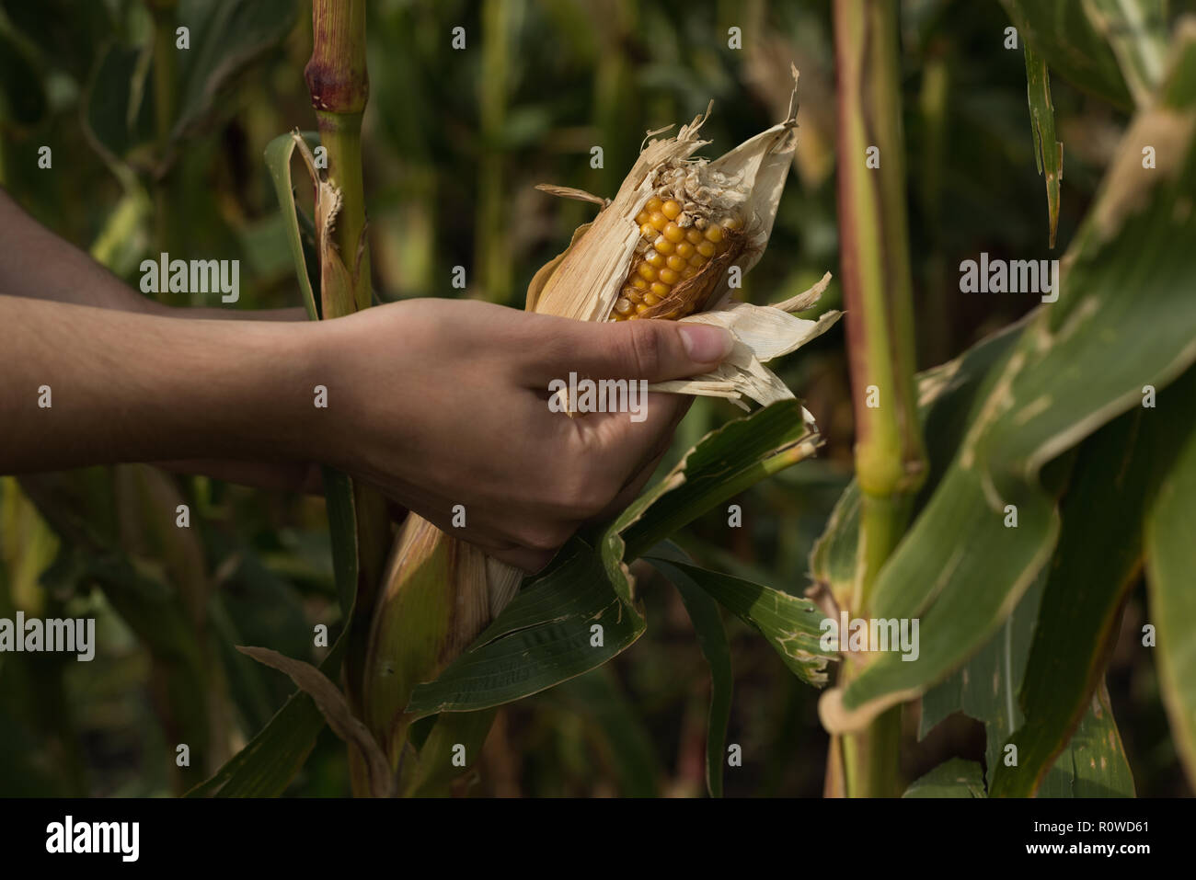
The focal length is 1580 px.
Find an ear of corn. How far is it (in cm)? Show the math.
Location: (604, 282)
Edge pixels: (365, 708), (796, 72)
Apparent span = √((796 − 365)² + (708 − 72)²) = 768 px
True span ≈ 30.0 cm
Distance from the camera = focal length × true span ÷ apparent span = 1580 × 30.0 ÷ 768 = 61.7 cm
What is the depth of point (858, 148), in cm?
51.4
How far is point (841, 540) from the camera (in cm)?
56.8
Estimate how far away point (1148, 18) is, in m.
0.51
